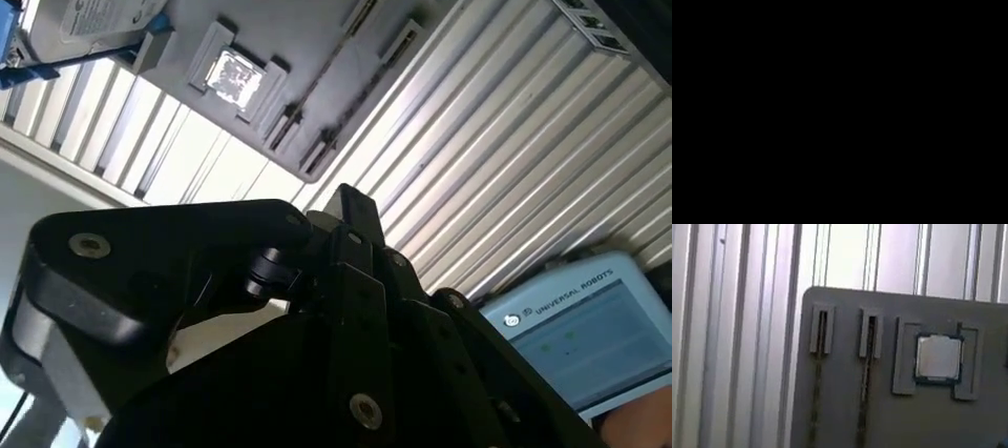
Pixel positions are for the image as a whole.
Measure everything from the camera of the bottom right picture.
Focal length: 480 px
Can I get the width of the small square silver chip near (937,359)?
1.3 inches
What's the length of the vector from the small square silver chip near (937,359) to the like strip near (814,408)?
3.9 inches
Compute the depth of the like strip near (814,408) in camera coordinates.
14.3 inches
